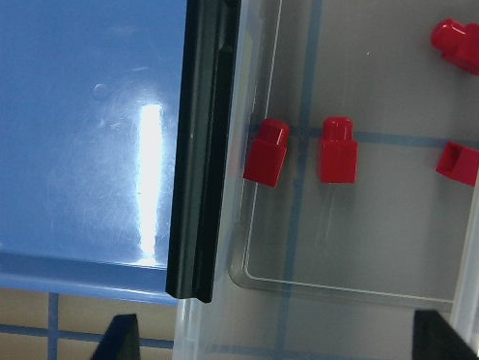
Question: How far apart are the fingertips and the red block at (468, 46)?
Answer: approx 13 inches

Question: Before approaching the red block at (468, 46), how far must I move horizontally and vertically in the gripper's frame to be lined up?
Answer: 7 inches right / 5 inches up

